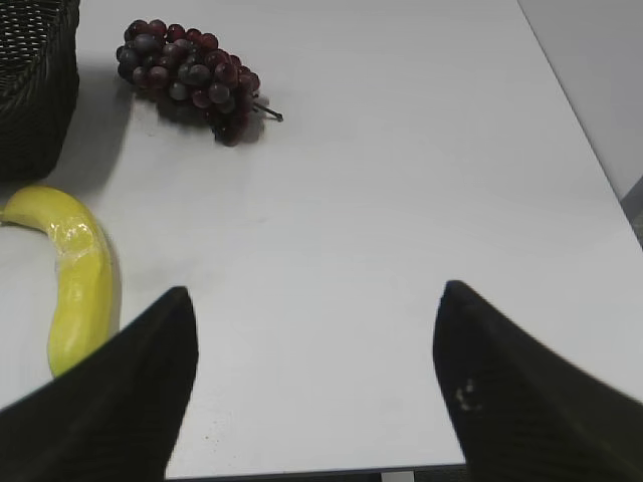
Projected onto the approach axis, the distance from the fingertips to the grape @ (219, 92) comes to 33.3 centimetres.
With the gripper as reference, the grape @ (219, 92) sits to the left.
